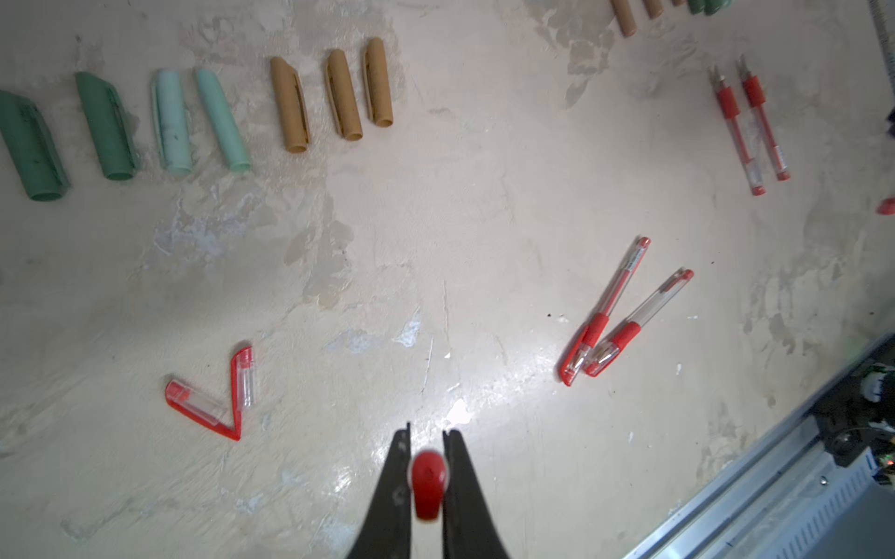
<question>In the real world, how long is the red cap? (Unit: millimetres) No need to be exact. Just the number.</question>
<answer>17</answer>
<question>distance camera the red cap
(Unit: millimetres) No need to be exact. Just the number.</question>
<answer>71</answer>
